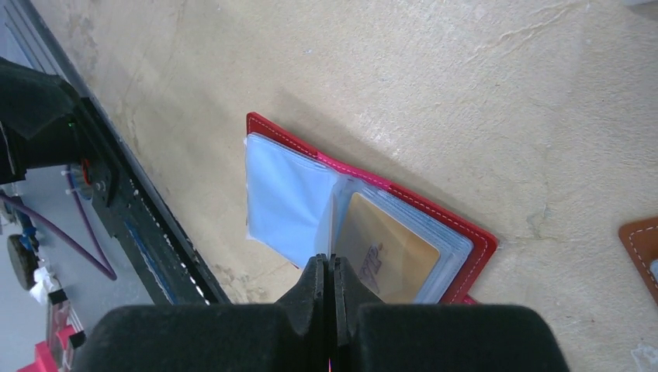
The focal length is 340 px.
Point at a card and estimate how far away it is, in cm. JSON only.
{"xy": [391, 257], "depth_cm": 17.8}
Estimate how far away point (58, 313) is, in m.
0.75
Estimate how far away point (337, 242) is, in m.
0.19
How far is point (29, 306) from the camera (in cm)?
226.1
